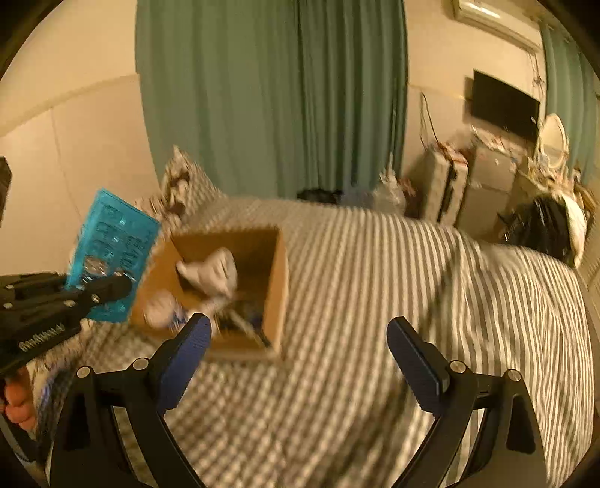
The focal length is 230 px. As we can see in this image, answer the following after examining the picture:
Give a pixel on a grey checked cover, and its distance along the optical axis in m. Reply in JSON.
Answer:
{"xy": [375, 318], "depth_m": 0.349}

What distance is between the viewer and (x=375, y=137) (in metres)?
1.863

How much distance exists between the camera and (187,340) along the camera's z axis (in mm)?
86

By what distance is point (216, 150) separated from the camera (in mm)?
1033

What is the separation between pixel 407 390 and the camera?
0.248 meters

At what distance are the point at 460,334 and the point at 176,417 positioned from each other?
0.423 m

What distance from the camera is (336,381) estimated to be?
280 millimetres

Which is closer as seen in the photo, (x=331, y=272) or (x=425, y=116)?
(x=331, y=272)

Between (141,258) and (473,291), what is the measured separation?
1.588ft

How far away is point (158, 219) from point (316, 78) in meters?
1.927

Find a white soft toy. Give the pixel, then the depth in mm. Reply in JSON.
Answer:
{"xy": [213, 274], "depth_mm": 367}

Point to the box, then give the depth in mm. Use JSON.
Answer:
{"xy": [278, 285], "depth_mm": 317}

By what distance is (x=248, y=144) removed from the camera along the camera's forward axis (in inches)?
49.20

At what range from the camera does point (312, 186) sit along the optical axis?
231.8cm

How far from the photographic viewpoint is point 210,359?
314 mm

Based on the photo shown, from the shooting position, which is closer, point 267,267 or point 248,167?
point 267,267

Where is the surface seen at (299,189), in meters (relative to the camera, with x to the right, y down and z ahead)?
(-0.006, -0.609, 2.217)

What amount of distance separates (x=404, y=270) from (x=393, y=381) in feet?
0.718

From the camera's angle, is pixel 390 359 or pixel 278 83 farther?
pixel 278 83

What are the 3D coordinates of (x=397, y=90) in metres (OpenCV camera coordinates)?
(0.851, -1.397, 1.519)
